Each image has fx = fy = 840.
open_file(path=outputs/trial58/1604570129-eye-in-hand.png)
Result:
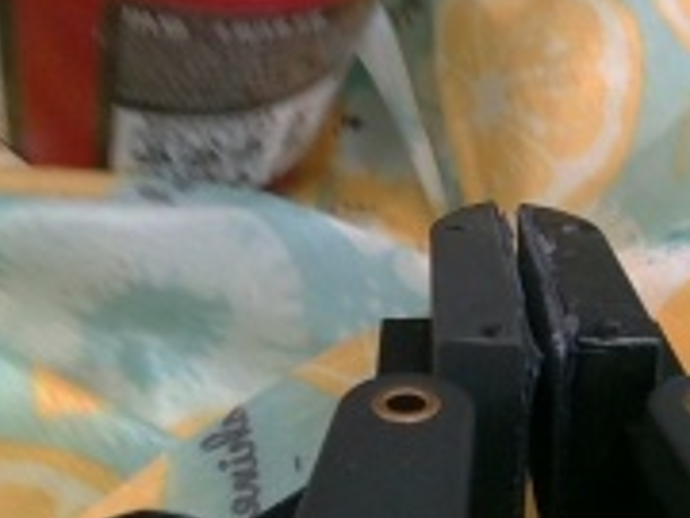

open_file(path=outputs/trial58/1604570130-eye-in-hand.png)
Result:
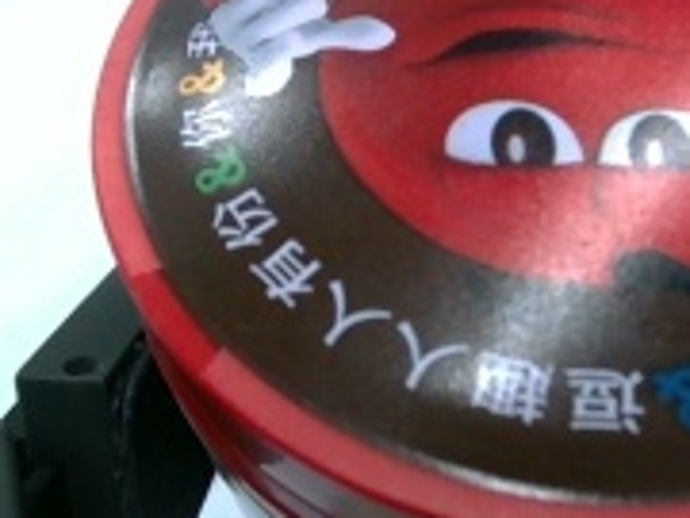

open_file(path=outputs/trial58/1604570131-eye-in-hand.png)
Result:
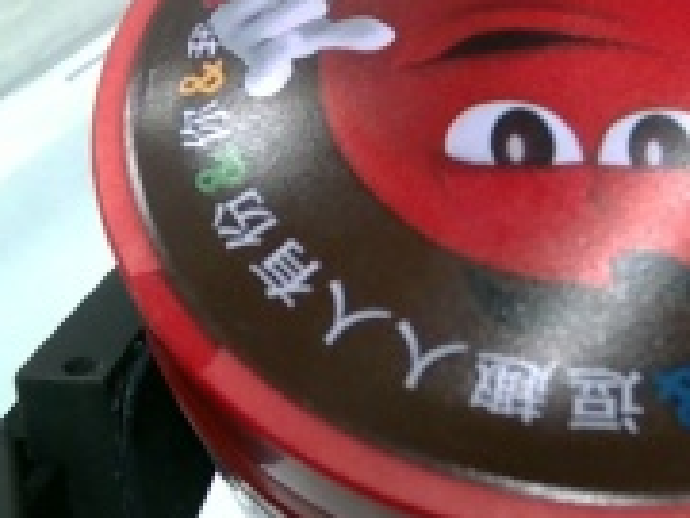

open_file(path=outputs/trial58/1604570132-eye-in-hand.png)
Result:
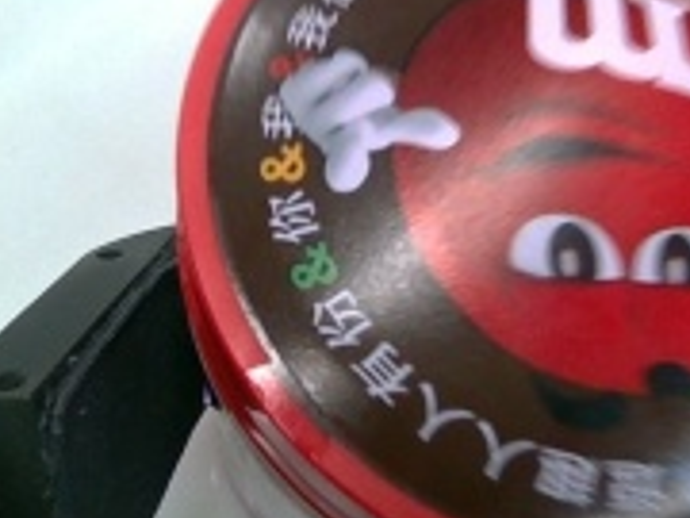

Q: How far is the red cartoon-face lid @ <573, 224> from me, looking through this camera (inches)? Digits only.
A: 2.4
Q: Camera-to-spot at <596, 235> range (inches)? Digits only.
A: 2.4
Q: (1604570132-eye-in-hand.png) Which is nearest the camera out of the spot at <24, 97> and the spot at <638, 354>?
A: spot at <638, 354>
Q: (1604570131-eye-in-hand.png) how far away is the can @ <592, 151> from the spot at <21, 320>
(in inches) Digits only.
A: 7.1
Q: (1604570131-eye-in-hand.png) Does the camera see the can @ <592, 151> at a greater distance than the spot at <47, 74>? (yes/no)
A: No.
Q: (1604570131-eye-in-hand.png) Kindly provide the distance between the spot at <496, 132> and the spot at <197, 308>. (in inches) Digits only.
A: 1.0
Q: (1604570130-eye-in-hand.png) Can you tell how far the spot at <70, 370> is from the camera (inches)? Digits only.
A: 3.0
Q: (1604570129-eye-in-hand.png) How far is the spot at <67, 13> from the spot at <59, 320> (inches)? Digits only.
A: 1.6
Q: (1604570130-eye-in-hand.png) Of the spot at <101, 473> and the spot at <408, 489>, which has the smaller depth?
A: spot at <408, 489>
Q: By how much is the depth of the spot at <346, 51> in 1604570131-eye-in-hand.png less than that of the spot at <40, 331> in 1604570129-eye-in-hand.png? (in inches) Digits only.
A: 2.1
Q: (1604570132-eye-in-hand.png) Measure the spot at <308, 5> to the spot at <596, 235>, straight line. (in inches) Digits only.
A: 1.1
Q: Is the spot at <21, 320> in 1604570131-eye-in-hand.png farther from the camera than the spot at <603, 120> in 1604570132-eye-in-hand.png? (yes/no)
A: Yes.
